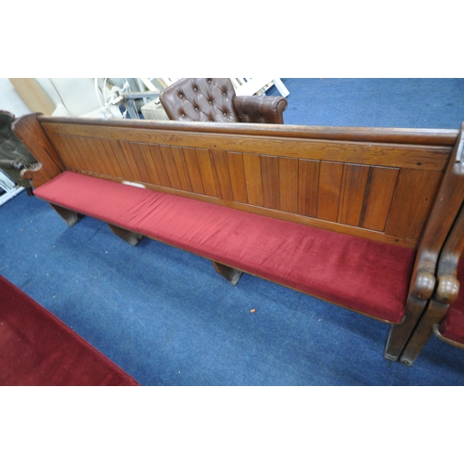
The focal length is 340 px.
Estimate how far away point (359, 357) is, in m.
1.512
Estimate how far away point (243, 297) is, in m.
1.835
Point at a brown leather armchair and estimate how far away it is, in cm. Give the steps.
Pixel: (219, 103)
Edge pixels: (160, 96), (283, 110)
Size in pixels = sqrt((283 - 160)^2 + (110 - 96)^2) = 124 px
True size: about 87.3 cm
Depth = focal length * true size / size in pixels = 340 * 87.3 / 124 = 239.4 cm
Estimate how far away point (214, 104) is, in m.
2.485
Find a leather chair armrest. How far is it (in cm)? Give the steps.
Pixel: (260, 109)
Edge pixels: (234, 107), (284, 110)
Size in pixels = sqrt((284 - 234)^2 + (110 - 107)^2) = 50 px
True size: about 35.3 cm
Depth = focal length * true size / size in pixels = 340 * 35.3 / 50 = 240.0 cm
